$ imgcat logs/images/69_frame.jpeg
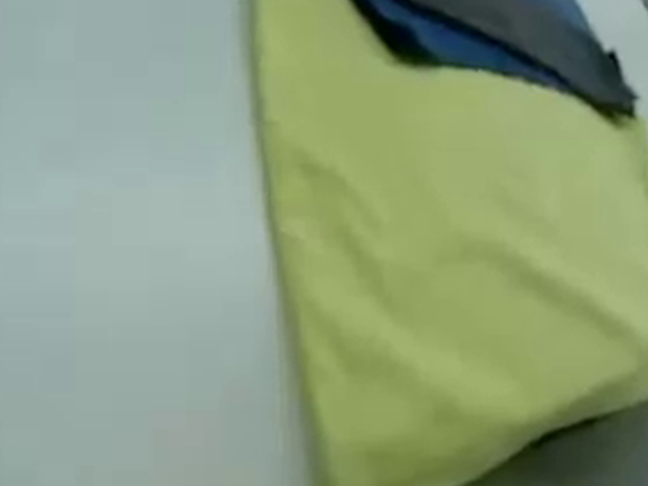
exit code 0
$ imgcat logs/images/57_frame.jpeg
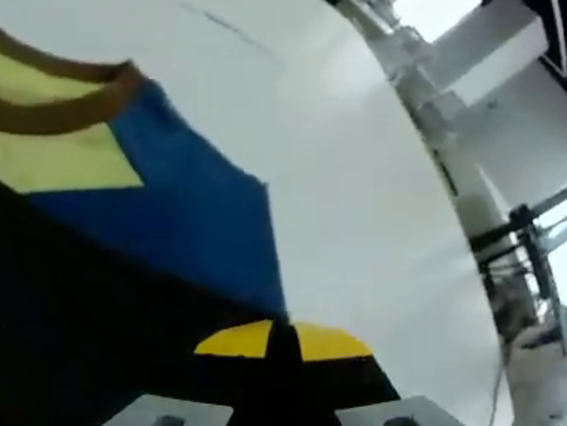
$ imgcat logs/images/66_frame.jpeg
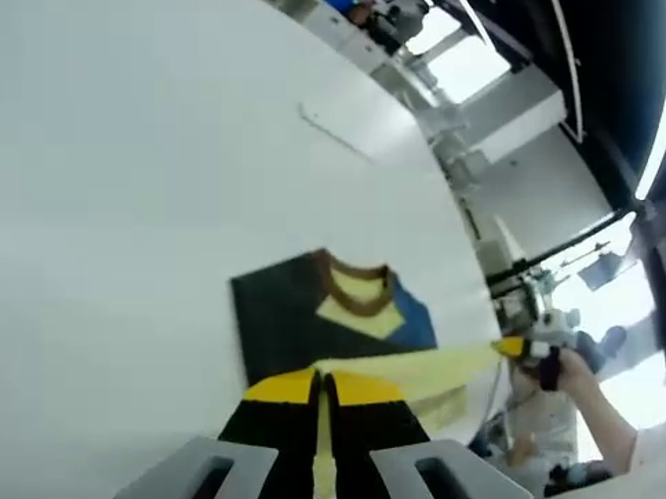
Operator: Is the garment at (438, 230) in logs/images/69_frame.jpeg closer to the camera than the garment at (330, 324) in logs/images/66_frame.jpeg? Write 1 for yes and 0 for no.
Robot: 1
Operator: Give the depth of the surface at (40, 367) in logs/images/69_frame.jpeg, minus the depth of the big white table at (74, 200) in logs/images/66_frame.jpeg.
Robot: -5.1 cm.
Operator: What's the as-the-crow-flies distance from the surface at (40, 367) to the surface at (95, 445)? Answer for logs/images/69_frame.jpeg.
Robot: Approx. 2.3 cm.
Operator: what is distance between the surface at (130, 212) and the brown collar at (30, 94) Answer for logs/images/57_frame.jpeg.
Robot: Approx. 8.4 cm.
